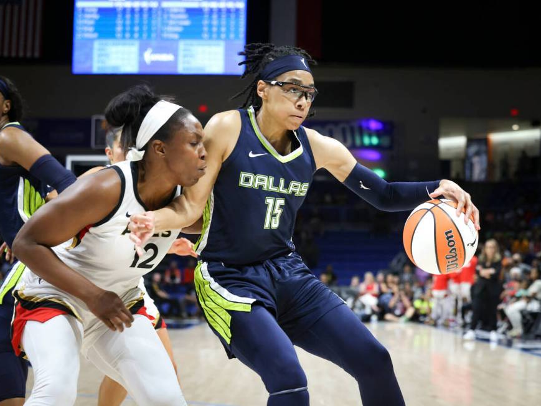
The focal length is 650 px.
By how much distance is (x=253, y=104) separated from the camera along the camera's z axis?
120 inches

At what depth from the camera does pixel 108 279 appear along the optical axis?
244 cm

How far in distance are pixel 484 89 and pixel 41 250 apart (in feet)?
56.6

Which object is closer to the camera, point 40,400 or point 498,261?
point 40,400

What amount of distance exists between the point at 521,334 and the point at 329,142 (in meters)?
7.66

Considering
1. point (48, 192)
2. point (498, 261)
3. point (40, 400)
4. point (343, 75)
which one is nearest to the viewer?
point (40, 400)

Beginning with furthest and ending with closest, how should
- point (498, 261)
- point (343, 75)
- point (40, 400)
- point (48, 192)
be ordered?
point (343, 75) → point (498, 261) → point (48, 192) → point (40, 400)

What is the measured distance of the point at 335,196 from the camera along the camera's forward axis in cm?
1816

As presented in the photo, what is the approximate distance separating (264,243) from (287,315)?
311 mm

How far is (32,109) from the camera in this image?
1730 cm

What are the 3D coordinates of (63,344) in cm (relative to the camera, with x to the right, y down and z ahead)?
(-70, 48, 219)

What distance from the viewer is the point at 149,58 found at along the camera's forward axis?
1143 cm

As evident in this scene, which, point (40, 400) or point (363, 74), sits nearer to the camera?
point (40, 400)

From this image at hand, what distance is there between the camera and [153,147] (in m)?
2.38

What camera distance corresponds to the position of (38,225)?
2120mm

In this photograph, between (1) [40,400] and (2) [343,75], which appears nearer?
(1) [40,400]

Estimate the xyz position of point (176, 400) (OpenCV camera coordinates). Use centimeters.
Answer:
(-32, 67, 220)

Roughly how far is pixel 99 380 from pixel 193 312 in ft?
25.2

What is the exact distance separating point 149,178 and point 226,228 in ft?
1.33

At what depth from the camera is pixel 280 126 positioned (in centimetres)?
281

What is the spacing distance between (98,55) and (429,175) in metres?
9.73

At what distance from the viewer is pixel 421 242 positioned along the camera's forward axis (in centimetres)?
307

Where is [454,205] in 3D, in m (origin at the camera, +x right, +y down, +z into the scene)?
(0.82, 0.01, 2.90)
